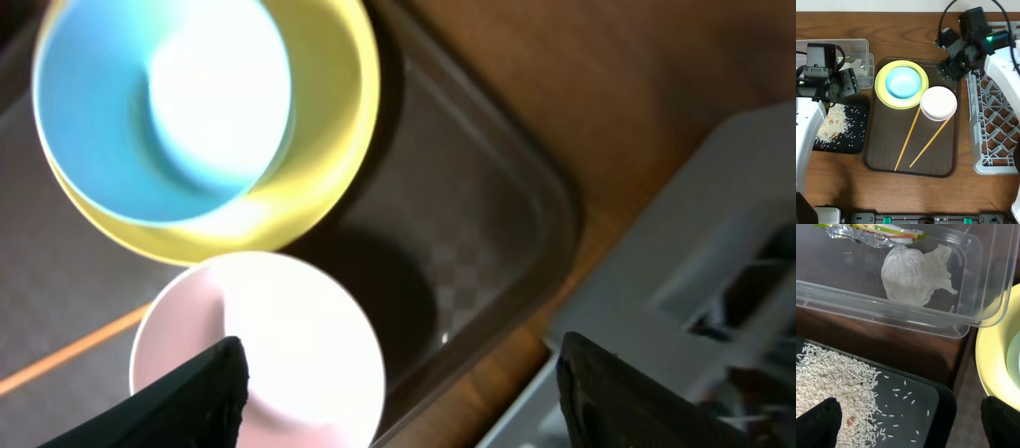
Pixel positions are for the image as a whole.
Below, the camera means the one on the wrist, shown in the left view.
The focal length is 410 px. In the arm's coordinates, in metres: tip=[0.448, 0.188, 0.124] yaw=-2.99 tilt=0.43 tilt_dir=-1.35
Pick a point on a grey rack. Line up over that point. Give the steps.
Grey rack: pixel (734, 249)
Where the gripper would land: (402, 285)
Offset right in the picture ≈ 0.128 m
Offset up in the picture ≈ 0.025 m
Picture right, in the arm's axes = (cos(yaw), sin(yaw)) = (cos(-2.99), sin(-2.99)) = (-0.989, -0.151)
Picture up, in the arm's axes = (-sin(yaw), cos(yaw)) = (0.151, -0.989)
Move = offset right × picture right + offset up × picture up = 0.128 × (-0.989, -0.151) + 0.025 × (0.151, -0.989) = (-0.123, -0.044) m
Goal = tip + move = (0.448, 0.188) + (-0.123, -0.044) = (0.325, 0.144) m
Length of the move = √((-0.123)² + (-0.044)²) = 0.131 m
Lined up to begin with (within 0.02 m)? 0.131 ≥ 0.02, so no
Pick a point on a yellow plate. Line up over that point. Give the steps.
Yellow plate: pixel (336, 137)
Where the gripper would land: (402, 285)
Offset right in the picture ≈ -0.035 m
Offset up in the picture ≈ 0.080 m
Picture right, in the arm's axes = (cos(yaw), sin(yaw)) = (cos(-2.99), sin(-2.99)) = (-0.989, -0.151)
Picture up, in the arm's axes = (-sin(yaw), cos(yaw)) = (0.151, -0.989)
Move = offset right × picture right + offset up × picture up = -0.035 × (-0.989, -0.151) + 0.080 × (0.151, -0.989) = (0.047, -0.074) m
Goal = tip + move = (0.448, 0.188) + (0.047, -0.074) = (0.495, 0.114) m
Length of the move = √(0.047² + (-0.074)²) = 0.088 m
Lined up to begin with (within 0.02 m)? 0.088 ≥ 0.02, so no
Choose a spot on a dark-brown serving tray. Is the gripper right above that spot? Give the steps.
Dark-brown serving tray: pixel (484, 237)
Where the gripper would land: (402, 285)
Offset right in the picture ≈ 0.046 m
Offset up in the picture ≈ 0.027 m
Picture right, in the arm's axes = (cos(yaw), sin(yaw)) = (cos(-2.99), sin(-2.99)) = (-0.989, -0.151)
Picture up, in the arm's axes = (-sin(yaw), cos(yaw)) = (0.151, -0.989)
Move = offset right × picture right + offset up × picture up = 0.046 × (-0.989, -0.151) + 0.027 × (0.151, -0.989) = (-0.041, -0.034) m
Goal = tip + move = (0.448, 0.188) + (-0.041, -0.034) = (0.407, 0.154) m
Length of the move = √((-0.041)² + (-0.034)²) = 0.053 m
Lined up (within 0.02 m)? 0.053 ≥ 0.02, so no
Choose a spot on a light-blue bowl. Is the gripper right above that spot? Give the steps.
Light-blue bowl: pixel (163, 112)
Where the gripper would land: (402, 285)
Offset right in the picture ≈ -0.135 m
Offset up in the picture ≈ 0.096 m
Picture right, in the arm's axes = (cos(yaw), sin(yaw)) = (cos(-2.99), sin(-2.99)) = (-0.989, -0.151)
Picture up, in the arm's axes = (-sin(yaw), cos(yaw)) = (0.151, -0.989)
Move = offset right × picture right + offset up × picture up = -0.135 × (-0.989, -0.151) + 0.096 × (0.151, -0.989) = (0.148, -0.075) m
Goal = tip + move = (0.448, 0.188) + (0.148, -0.075) = (0.596, 0.113) m
Length of the move = √(0.148² + (-0.075)²) = 0.166 m
Lined up (within 0.02 m)? 0.166 ≥ 0.02, so no
